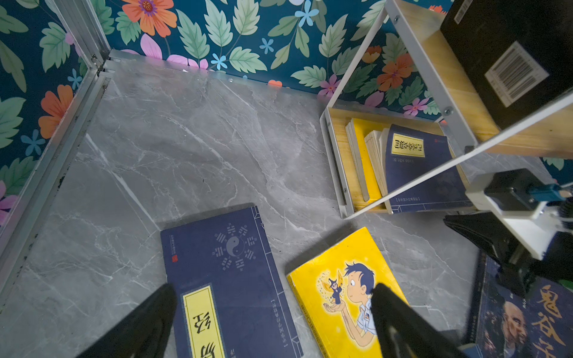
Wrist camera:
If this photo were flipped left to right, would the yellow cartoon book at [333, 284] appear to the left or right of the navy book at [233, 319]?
left
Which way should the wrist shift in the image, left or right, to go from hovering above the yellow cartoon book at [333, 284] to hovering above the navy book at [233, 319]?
left
